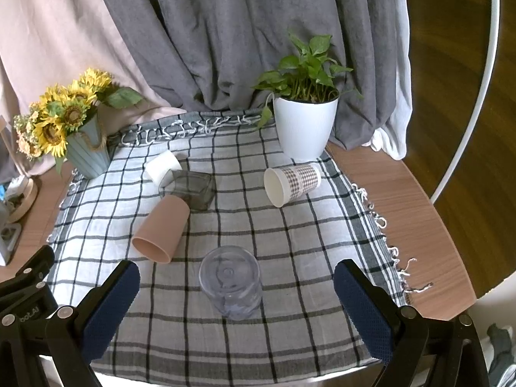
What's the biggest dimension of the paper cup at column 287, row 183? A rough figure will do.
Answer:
roughly 0.11 m
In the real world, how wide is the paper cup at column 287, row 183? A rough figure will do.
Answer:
roughly 0.06 m
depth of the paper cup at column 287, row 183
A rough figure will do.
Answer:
roughly 0.40 m
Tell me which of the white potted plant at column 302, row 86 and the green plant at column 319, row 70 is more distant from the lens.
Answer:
the white potted plant
